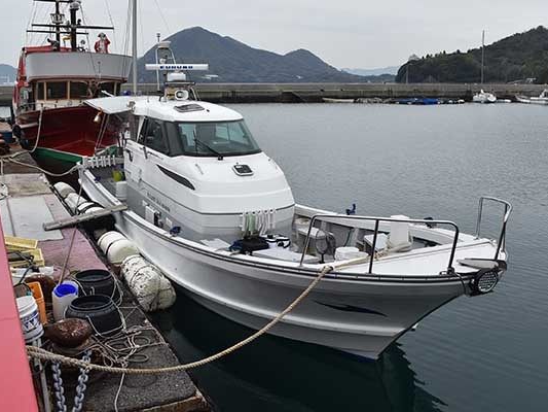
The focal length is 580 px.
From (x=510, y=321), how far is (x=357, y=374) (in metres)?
3.37

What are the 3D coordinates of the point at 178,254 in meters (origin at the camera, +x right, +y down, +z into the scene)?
(-1.48, 0.76, 9.06)

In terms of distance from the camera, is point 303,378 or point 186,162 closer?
point 303,378

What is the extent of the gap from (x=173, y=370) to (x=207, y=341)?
3370 millimetres

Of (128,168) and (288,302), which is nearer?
(288,302)

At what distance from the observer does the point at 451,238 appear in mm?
8316

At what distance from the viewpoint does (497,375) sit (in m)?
7.97

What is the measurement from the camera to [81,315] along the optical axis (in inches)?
233

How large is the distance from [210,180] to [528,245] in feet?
28.1

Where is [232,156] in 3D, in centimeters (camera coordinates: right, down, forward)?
(-68, -83, 968)

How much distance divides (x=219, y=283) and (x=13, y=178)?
849cm

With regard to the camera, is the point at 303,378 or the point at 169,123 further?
the point at 169,123

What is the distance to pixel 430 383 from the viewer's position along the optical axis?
25.7 ft

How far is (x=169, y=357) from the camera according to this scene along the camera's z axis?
5855 mm

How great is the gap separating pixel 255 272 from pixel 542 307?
5688 millimetres

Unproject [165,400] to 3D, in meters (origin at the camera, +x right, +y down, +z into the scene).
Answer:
(-0.96, 1.71, 5.15)

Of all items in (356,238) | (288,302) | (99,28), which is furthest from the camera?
(99,28)

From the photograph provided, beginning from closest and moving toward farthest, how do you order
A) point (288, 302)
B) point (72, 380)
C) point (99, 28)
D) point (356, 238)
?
1. point (72, 380)
2. point (288, 302)
3. point (356, 238)
4. point (99, 28)

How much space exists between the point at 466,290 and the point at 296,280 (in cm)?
200

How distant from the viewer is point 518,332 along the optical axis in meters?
9.31

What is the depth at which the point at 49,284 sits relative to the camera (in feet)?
22.7

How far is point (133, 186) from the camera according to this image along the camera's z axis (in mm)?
11831

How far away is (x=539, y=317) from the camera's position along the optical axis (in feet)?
32.4
